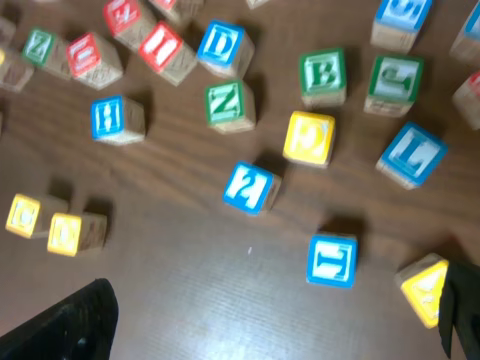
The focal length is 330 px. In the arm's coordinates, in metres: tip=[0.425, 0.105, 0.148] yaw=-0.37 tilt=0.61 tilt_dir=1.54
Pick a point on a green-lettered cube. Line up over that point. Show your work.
Green-lettered cube: at (393, 91)
Where the gripper would land: (310, 257)
Gap right in the picture ≈ 0.056 m
Gap up in the picture ≈ 0.107 m
Picture right, in the arm's axes = (cos(yaw), sin(yaw)) = (cos(-0.37), sin(-0.37)) = (0.932, -0.362)
Picture up, in the arm's axes = (-sin(yaw), cos(yaw)) = (0.362, 0.932)
Move = gap right × picture right + gap up × picture up = 0.056 × (0.932, -0.362) + 0.107 × (0.362, 0.932) = (0.091, 0.079) m
Target = tip + move = (0.425, 0.105) + (0.091, 0.079) = (0.516, 0.184) m
Length of the move = √(0.091² + 0.079²) = 0.121 m
Lined up before moving (within 0.02 m)? 0.121 ≥ 0.02, so no
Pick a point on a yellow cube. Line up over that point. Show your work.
Yellow cube: at (310, 129)
Where the gripper would land: (310, 257)
Gap right in the picture ≈ 0.001 m
Gap up in the picture ≈ 0.085 m
Picture right, in the arm's axes = (cos(yaw), sin(yaw)) = (cos(-0.37), sin(-0.37)) = (0.932, -0.362)
Picture up, in the arm's axes = (-sin(yaw), cos(yaw)) = (0.362, 0.932)
Move = gap right × picture right + gap up × picture up = 0.001 × (0.932, -0.362) + 0.085 × (0.362, 0.932) = (0.032, 0.079) m
Target = tip + move = (0.425, 0.105) + (0.032, 0.079) = (0.457, 0.184) m
Length of the move = √(0.032² + 0.079²) = 0.085 m
Lined up before moving (within 0.02 m)? 0.085 ≥ 0.02, so no
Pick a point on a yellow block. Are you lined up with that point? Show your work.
Yellow block: at (26, 206)
Where the gripper would land: (310, 257)
Gap right in the picture ≈ -0.240 m
Gap up in the picture ≈ 0.035 m
Picture right, in the arm's axes = (cos(yaw), sin(yaw)) = (cos(-0.37), sin(-0.37)) = (0.932, -0.362)
Picture up, in the arm's axes = (-sin(yaw), cos(yaw)) = (0.362, 0.932)
Move = gap right × picture right + gap up × picture up = -0.240 × (0.932, -0.362) + 0.035 × (0.362, 0.932) = (-0.211, 0.119) m
Target = tip + move = (0.425, 0.105) + (-0.211, 0.119) = (0.214, 0.224) m
Length of the move = √((-0.211)² + 0.119²) = 0.242 m
Lined up (within 0.02 m)? 0.242 ≥ 0.02, so no
